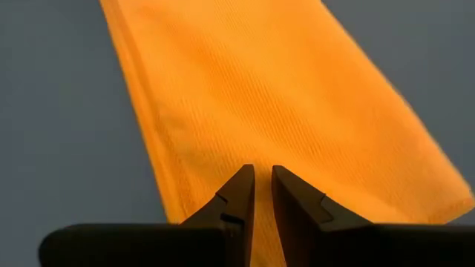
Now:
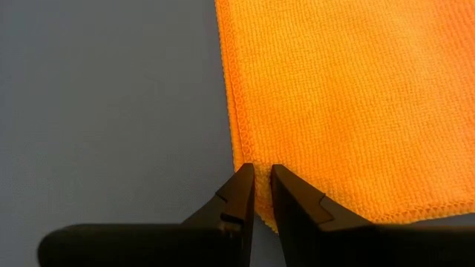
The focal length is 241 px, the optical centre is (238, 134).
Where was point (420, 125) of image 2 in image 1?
hidden
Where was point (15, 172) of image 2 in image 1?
out of view
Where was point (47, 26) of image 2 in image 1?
out of view
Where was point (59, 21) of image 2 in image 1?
out of view
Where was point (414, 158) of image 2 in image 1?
hidden
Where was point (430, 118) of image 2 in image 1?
hidden
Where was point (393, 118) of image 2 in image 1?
hidden
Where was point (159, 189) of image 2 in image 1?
out of view
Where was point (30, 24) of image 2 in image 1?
out of view
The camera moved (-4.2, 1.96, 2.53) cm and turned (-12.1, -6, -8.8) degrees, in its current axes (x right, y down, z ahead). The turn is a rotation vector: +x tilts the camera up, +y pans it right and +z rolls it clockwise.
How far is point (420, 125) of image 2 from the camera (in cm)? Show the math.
Same point in image 1: hidden, so can't triangulate
Depth ≈ 11.1 cm
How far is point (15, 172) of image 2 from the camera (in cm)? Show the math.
Same point in image 1: out of view, so can't triangulate
Depth ≈ 11.1 cm
